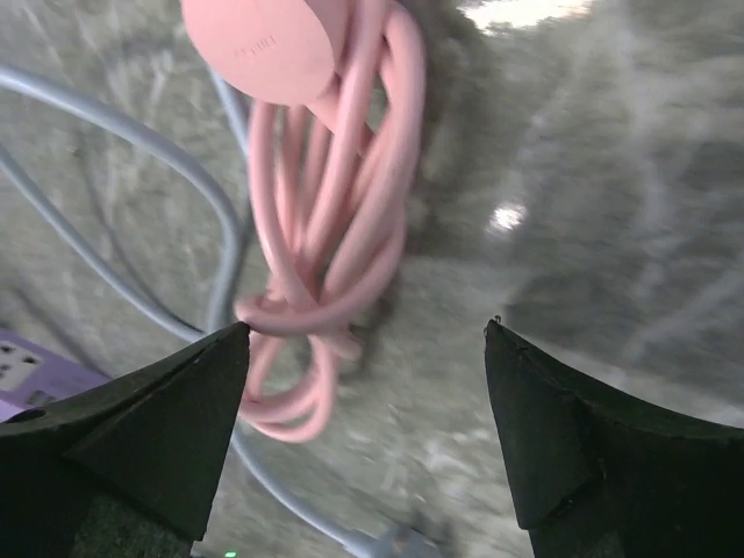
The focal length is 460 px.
Query: Which side would I find the purple power strip on relative to my fingers, left or right?
Result: Left, as far as I can tell.
Query: In the direction the fingers point, how far is the purple power strip ahead of the jaws? A rough figure will do.
Result: Approx. 79 mm.
